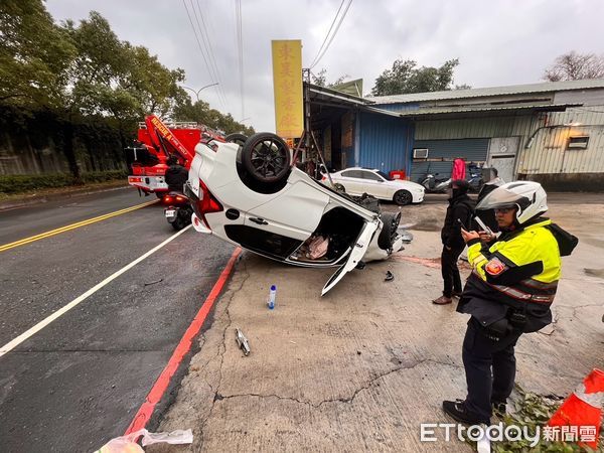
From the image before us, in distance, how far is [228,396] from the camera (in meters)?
2.05

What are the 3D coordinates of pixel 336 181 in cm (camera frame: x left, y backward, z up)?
(-133, -1021, 171)

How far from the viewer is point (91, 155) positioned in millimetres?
18641

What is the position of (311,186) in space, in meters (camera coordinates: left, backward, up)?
(-0.13, -3.59, 0.53)

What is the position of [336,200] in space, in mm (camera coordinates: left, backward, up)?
(-479, -3688, 354)

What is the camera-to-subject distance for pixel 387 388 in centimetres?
215

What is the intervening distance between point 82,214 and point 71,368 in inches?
328

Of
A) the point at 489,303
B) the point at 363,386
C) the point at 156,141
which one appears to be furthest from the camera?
the point at 156,141

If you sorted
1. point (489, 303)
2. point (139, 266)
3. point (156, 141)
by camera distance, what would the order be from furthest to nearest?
1. point (156, 141)
2. point (139, 266)
3. point (489, 303)

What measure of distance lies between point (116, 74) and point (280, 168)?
62.9 feet

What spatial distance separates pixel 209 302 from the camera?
11.2ft

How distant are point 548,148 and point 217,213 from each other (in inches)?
672

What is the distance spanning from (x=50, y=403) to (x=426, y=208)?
10481 mm

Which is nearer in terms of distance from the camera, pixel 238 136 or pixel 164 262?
pixel 238 136

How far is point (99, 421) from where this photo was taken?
187cm

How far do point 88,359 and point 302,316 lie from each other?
6.88 ft

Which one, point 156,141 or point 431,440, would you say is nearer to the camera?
point 431,440

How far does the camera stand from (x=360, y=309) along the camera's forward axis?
328 centimetres

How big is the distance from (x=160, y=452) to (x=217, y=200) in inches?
96.1

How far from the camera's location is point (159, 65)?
74.2ft

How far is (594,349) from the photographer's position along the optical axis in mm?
2617

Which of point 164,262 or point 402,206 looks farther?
point 402,206

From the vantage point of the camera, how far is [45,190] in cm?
1373
